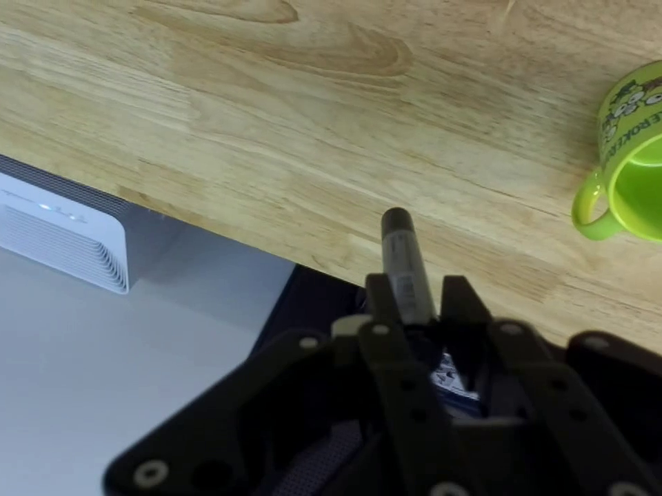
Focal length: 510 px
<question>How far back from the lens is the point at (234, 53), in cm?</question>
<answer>43 cm</answer>
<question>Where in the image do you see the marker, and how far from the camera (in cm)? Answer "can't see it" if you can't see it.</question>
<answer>(407, 272), 17 cm</answer>
